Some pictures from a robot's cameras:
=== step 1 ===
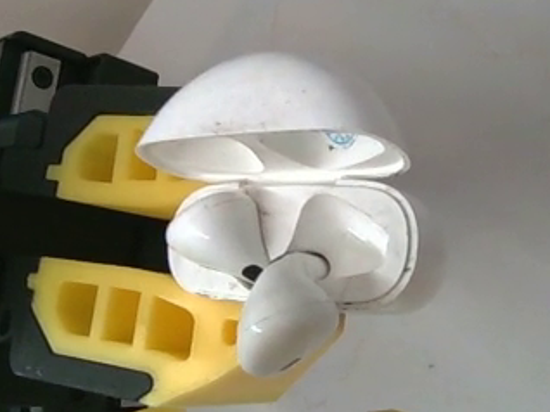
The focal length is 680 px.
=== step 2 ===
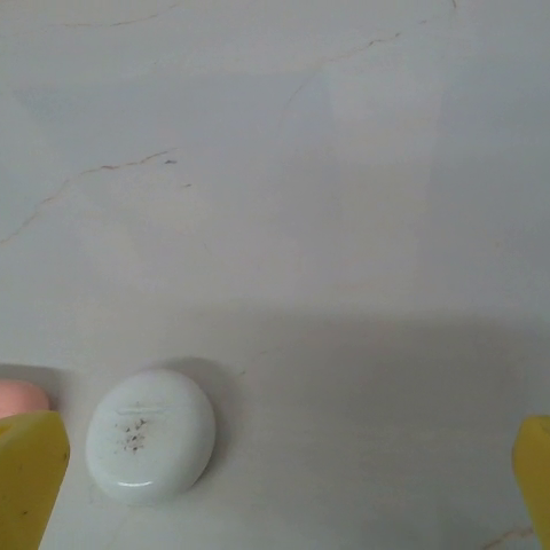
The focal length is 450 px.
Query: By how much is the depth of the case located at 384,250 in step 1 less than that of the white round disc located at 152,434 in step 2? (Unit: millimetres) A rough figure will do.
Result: 57 millimetres.
